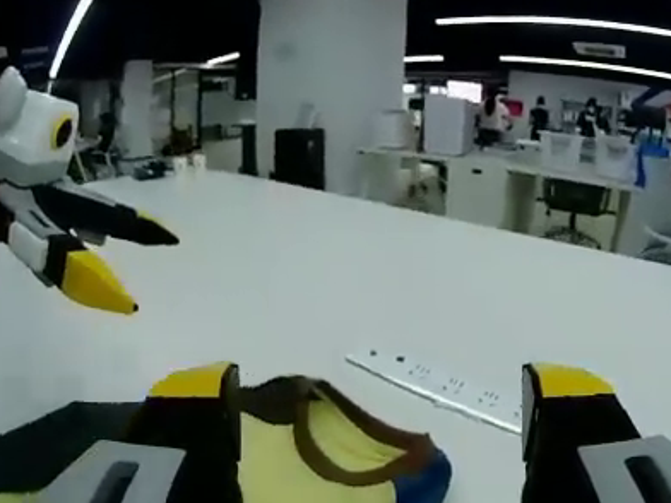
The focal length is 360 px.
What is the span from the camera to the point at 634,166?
1.55 m

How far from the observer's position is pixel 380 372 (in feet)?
1.29

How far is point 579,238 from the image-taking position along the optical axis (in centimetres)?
258.0

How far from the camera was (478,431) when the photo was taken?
29.7 cm

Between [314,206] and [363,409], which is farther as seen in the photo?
[314,206]

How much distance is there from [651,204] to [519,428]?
67.64 inches

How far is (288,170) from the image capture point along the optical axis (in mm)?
2794

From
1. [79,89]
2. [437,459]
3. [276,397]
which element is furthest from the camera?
[79,89]

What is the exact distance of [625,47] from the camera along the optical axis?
3782 millimetres

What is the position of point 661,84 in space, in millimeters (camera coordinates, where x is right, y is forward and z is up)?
(5965, 4088, 2930)

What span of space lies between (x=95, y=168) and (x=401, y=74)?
15.099 ft

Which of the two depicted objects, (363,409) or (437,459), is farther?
(363,409)

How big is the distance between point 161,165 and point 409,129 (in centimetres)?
171.9

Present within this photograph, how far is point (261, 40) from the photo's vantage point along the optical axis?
303.6 centimetres

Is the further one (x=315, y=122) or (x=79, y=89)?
(x=79, y=89)

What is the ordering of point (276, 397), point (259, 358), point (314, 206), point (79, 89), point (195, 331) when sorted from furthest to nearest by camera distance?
point (79, 89), point (314, 206), point (195, 331), point (259, 358), point (276, 397)

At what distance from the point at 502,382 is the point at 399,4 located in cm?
368.3

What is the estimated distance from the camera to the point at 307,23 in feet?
8.68

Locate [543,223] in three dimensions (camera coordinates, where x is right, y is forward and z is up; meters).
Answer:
(1.880, 2.903, 0.221)

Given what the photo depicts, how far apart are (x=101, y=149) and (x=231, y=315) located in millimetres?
5734

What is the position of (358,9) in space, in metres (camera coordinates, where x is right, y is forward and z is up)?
(0.146, 2.618, 2.074)

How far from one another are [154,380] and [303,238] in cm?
49.1

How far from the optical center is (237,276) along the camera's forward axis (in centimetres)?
62.3
